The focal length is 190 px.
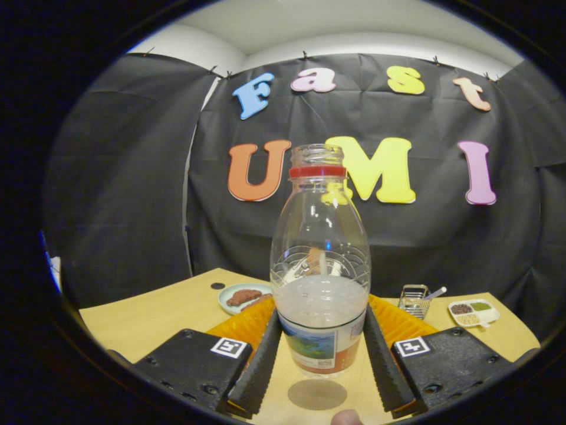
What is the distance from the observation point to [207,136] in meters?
1.026

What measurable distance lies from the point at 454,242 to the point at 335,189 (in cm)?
69.2

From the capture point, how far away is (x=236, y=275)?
70.3 cm

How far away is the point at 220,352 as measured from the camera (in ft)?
0.200

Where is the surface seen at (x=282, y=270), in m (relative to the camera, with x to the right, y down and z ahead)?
(-0.001, 0.035, 0.100)

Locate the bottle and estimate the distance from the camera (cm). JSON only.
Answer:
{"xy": [320, 277], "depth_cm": 9.0}

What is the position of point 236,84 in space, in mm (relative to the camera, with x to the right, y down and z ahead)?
(-397, -1031, 1056)

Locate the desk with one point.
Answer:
(145, 321)

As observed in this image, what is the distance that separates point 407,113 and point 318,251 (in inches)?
34.04

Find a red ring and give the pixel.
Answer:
(317,170)

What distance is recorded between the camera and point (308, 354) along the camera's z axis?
0.305ft

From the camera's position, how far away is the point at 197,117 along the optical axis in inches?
42.68

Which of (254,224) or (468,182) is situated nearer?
(468,182)

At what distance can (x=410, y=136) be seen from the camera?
0.584 meters

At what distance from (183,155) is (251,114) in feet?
1.608

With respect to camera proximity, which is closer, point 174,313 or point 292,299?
point 292,299

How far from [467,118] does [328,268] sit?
982 millimetres

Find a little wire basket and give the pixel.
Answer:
(415,300)

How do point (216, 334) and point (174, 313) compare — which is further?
point (174, 313)

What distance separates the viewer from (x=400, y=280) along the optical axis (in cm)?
55.0

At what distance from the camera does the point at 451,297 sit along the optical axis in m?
0.372
